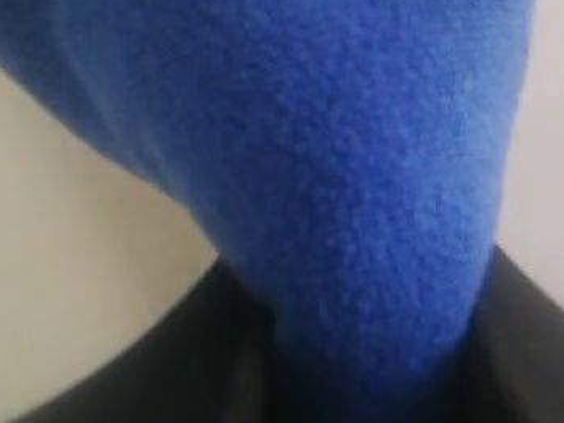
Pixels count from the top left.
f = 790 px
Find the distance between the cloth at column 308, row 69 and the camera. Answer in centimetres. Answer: 8.2 cm
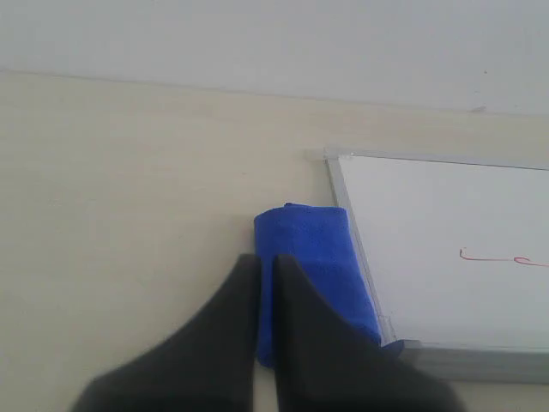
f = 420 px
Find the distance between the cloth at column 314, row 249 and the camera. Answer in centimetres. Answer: 36.1 cm
